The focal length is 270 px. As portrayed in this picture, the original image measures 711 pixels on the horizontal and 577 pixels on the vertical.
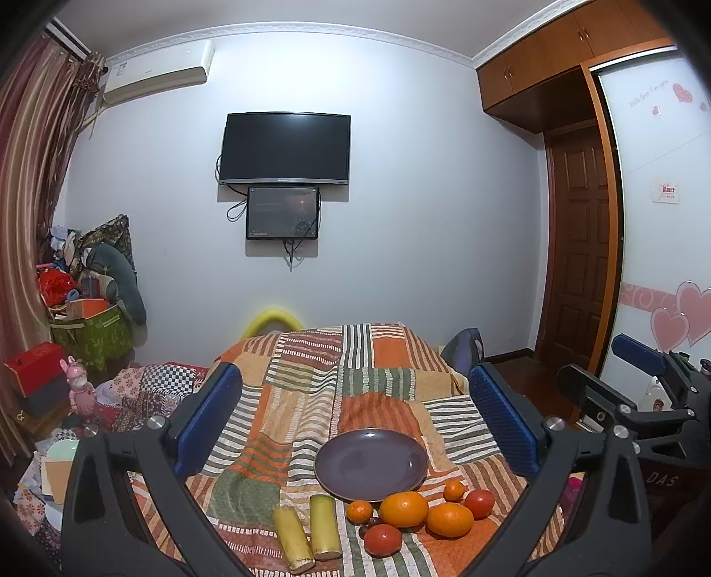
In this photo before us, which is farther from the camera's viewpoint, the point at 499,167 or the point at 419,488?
the point at 499,167

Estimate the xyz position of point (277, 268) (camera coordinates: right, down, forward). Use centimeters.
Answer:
(-44.5, -10.2, 150.5)

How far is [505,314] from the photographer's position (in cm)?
196.5

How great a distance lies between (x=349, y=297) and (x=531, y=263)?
1.568 metres

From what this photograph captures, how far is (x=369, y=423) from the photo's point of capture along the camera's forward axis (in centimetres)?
53.1

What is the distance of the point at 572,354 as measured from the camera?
159.9 cm

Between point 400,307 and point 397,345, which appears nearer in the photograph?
point 397,345

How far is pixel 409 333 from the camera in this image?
3.208 ft

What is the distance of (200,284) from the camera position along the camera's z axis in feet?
4.607

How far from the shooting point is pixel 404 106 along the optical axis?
4.933 ft

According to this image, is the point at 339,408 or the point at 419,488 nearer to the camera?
the point at 419,488

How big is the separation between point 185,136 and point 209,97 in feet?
0.970

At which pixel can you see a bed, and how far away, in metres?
(311, 400), 0.609 metres

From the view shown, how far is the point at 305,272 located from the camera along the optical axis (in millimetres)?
1547

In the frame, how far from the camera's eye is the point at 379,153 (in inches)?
60.05

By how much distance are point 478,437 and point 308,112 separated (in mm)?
1651

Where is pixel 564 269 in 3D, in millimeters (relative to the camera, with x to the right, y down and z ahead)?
(1664, -137, 1720)

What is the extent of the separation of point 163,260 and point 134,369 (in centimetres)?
74.3
